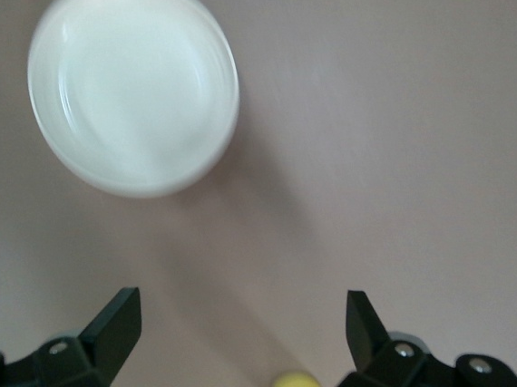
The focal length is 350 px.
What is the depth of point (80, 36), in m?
0.339
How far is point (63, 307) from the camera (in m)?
0.402
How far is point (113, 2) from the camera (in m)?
0.329
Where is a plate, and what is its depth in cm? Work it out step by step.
Position in the image: (133, 85)
Opposite edges: (28, 83), (238, 83)
Size in the image = 238 − 28 = 210 px
Actual size ≈ 20.3 cm
Distance = focal length × actual size / size in the image = 350 × 20.3 / 210 = 33.8 cm
